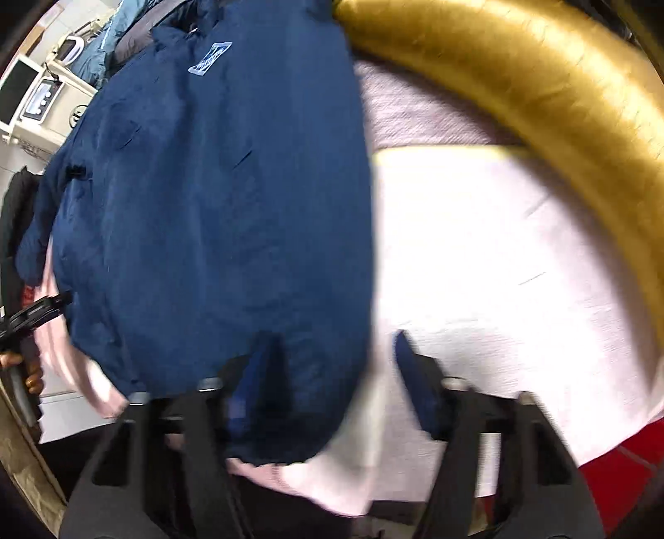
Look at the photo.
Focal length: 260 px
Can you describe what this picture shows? A gripper is held over a dark blue garment lying on pale fabric, with a shiny gold curved object at the upper right and another gripper-like device held by a hand at the left.
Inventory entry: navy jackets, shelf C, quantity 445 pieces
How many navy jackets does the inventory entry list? 445 pieces
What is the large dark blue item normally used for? Wearing as clothing
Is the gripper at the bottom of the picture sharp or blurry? Somewhat blurry
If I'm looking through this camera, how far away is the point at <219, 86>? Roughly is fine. 6 in
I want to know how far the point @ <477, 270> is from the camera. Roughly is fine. 5 in
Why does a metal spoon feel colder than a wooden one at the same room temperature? Metal conducts heat away from your hand faster than wood does.
